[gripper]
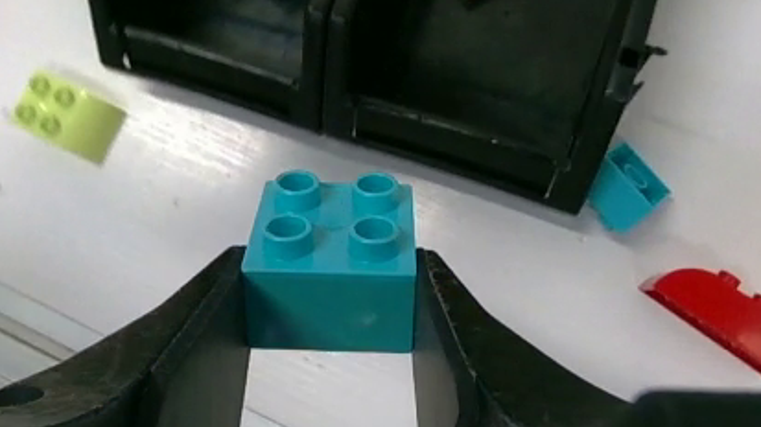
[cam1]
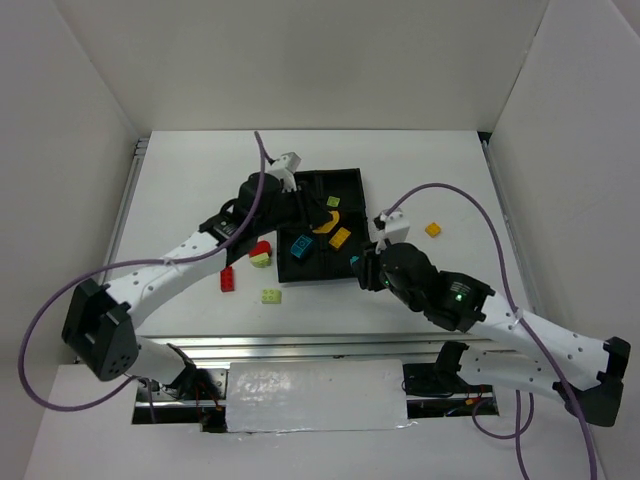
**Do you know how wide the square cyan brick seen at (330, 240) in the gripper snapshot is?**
3.1 centimeters

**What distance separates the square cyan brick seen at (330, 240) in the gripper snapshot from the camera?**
13.7 centimeters

